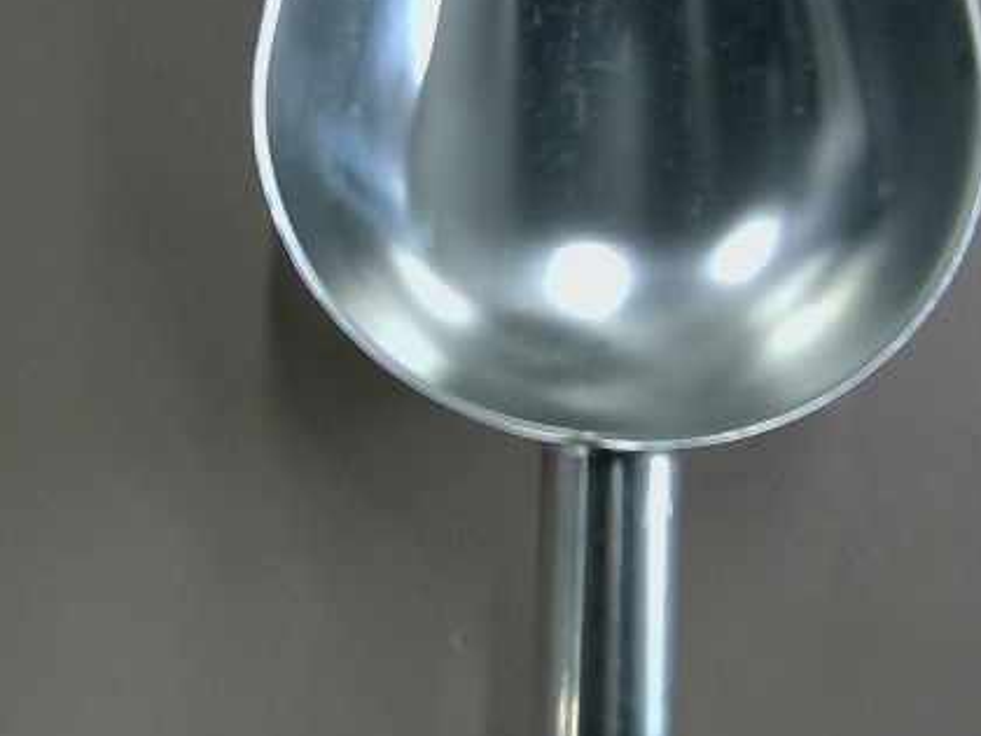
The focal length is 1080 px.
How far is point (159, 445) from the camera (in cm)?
18.6
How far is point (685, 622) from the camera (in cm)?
18.6
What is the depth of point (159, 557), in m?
0.187
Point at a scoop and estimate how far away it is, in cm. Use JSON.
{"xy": [627, 96], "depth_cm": 17.8}
